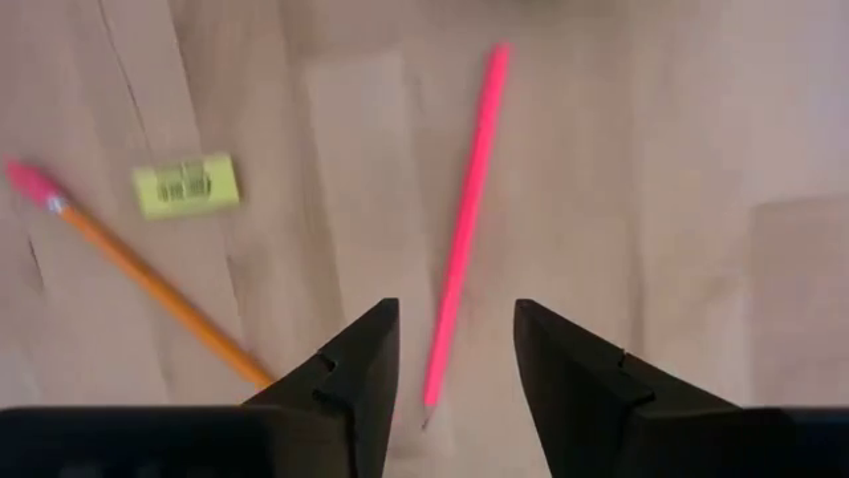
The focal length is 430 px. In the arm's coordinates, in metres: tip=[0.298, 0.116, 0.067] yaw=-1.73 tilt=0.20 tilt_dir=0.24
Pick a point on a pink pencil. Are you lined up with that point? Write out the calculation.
Pink pencil: at (463, 227)
Going straight down, the gripper lands at: (459, 251)
Offset right in the picture ≈ 0.001 m
Offset up in the picture ≈ 0.011 m
Picture right, in the arm's axes = (cos(yaw), sin(yaw)) = (cos(-1.73), sin(-1.73)) = (-0.159, -0.987)
Picture up, in the arm's axes = (-sin(yaw), cos(yaw)) = (0.987, -0.159)
Move = offset right * picture right + offset up * picture up = 0.001 * (-0.159, -0.987) + 0.011 * (0.987, -0.159) = (0.011, -0.003) m
Goal = tip + move = (0.298, 0.116) + (0.011, -0.003) = (0.309, 0.113) m
Distance to move = sqrt(0.011^2 + (-0.003)^2) = 0.011 m
Lined up (within 0.02 m)? 0.011 < 0.02, so yes
